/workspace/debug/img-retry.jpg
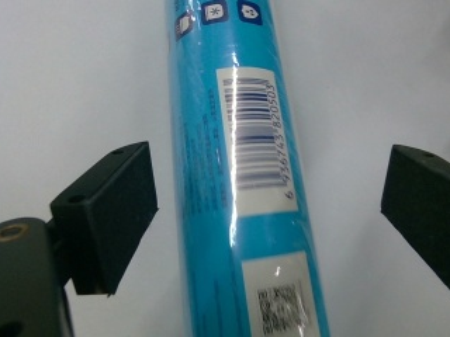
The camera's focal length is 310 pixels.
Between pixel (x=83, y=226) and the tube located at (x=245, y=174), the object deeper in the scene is the tube located at (x=245, y=174).
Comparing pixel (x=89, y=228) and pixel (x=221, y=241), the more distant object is pixel (x=221, y=241).
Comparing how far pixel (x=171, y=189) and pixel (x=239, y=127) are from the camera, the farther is pixel (x=171, y=189).
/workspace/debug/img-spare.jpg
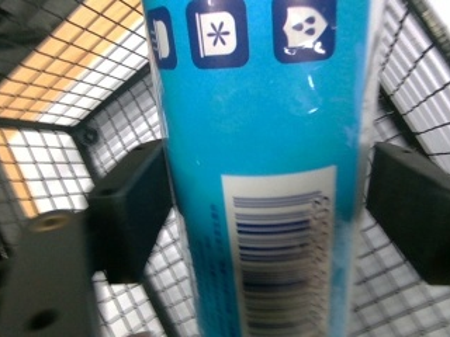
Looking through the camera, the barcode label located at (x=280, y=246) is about 72 mm away.
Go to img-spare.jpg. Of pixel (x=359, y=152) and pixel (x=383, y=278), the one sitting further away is pixel (x=383, y=278).
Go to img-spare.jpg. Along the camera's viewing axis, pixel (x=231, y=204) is 71 mm out.
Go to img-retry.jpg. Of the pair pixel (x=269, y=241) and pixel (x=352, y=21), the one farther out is pixel (x=352, y=21).
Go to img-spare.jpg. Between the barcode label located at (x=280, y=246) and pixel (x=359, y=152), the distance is 29 mm.
